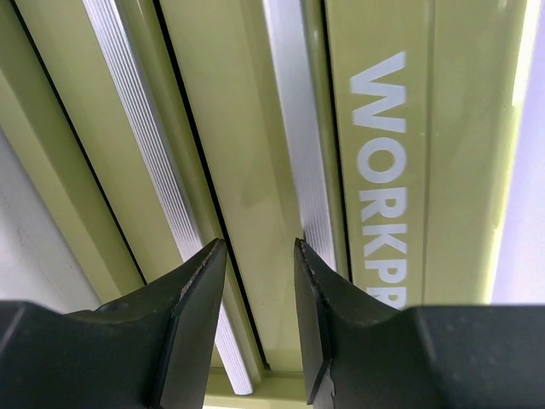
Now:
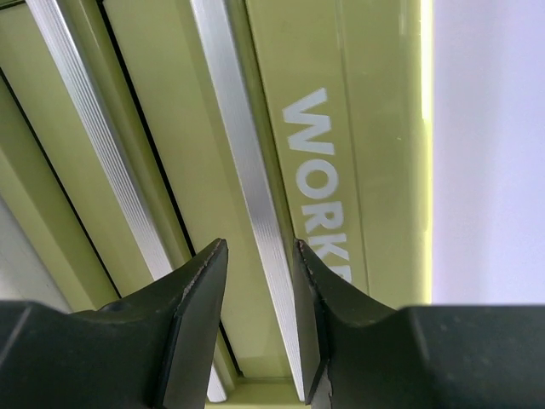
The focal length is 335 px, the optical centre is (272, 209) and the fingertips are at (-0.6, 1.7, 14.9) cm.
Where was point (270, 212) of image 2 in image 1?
[321, 199]
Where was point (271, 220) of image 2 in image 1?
[321, 207]
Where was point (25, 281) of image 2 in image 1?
[48, 261]
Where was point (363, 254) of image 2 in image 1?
[423, 246]
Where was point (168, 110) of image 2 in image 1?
[212, 80]
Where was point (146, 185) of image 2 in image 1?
[184, 166]
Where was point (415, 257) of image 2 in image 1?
[481, 252]
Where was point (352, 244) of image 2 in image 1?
[413, 235]
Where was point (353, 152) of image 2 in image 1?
[428, 130]
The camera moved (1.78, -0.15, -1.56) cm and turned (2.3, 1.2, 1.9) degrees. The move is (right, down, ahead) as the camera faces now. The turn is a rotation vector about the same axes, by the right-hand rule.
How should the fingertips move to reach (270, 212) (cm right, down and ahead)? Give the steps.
In image 1: (321, 199)
Lens distortion: small
With the camera's turn undone = (321, 199) rotated by (-2.3, -1.2, -1.9) degrees = (314, 211)
Parallax in x = 314 - 270 = 44 px
Pixels from centre = 314 - 272 = 42 px
Depth = (focal length · move right - pixels from centre · move ahead) / parallax = (335 · 1.78 - 42 · (-1.56)) / 44 = (596.3 - (-65.52)) / 44 = 661.82 / 44 = 15.0 cm
Right of the camera = (x - centre x) · depth / focal length = (270 - 272) · 15.0 / 335 = -0.1 cm
Down from the camera = (y - centre y) · depth / focal length = (212 - 209) · 15.0 / 335 = 0.1 cm
Offset = (right, down, depth) - fingertips = (-0.1, 0.1, 15.0) - (-0.6, 1.7, 14.9) = (0.5, -1.6, 0.1) cm
Between the fingers? maybe
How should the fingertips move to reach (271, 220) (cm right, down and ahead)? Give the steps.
In image 1: (321, 207)
Lens distortion: small
With the camera's turn undone = (321, 207) rotated by (-2.3, -1.2, -1.9) degrees = (314, 219)
Parallax in x = 314 - 271 = 43 px
Pixels from centre = 314 - 272 = 42 px
Depth = (focal length · move right - pixels from centre · move ahead) / parallax = (335 · 1.78 - 42 · (-1.56)) / 43 = (596.3 - (-65.52)) / 43 = 661.82 / 43 = 15.4 cm
Right of the camera = (x - centre x) · depth / focal length = (271 - 272) · 15.4 / 335 = 0.0 cm
Down from the camera = (y - centre y) · depth / focal length = (220 - 209) · 15.4 / 335 = 0.5 cm
Offset = (right, down, depth) - fingertips = (0.0, 0.5, 15.4) - (-0.6, 1.7, 14.9) = (0.6, -1.2, 0.5) cm
Between the fingers? maybe
